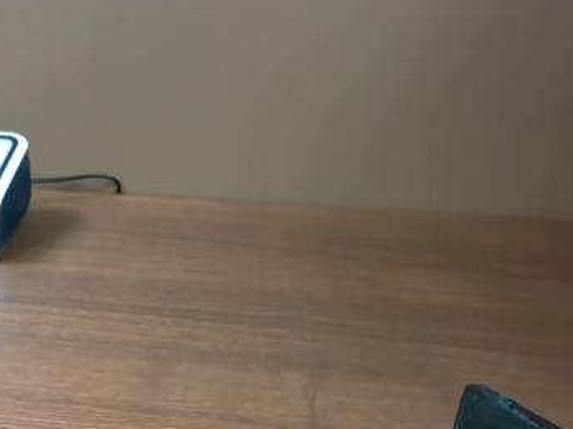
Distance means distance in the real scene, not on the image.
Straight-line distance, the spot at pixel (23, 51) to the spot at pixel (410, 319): 47.3cm.
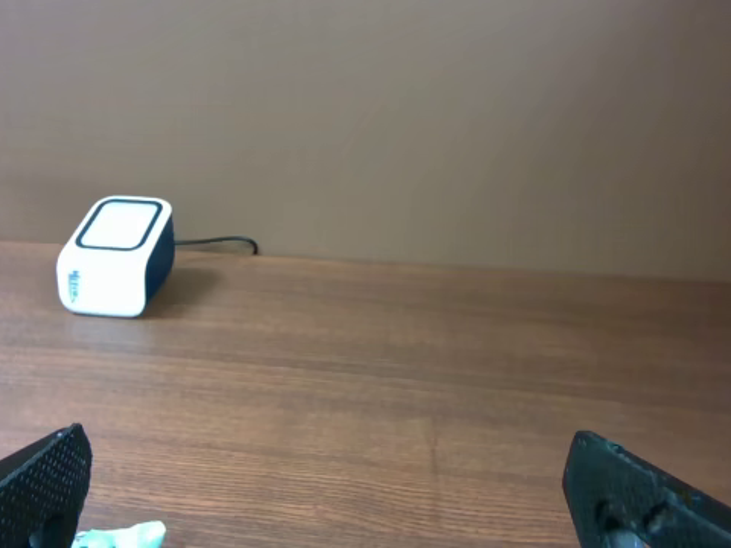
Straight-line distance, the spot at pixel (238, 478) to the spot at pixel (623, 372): 35.2cm.
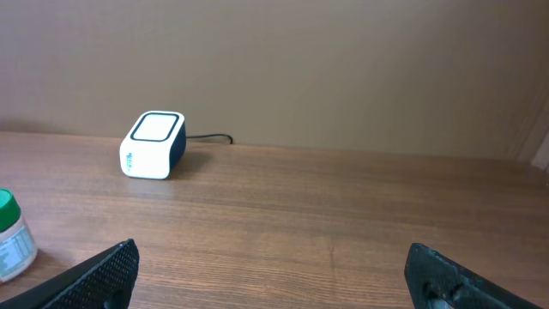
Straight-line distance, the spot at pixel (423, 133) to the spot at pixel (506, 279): 35.5cm.
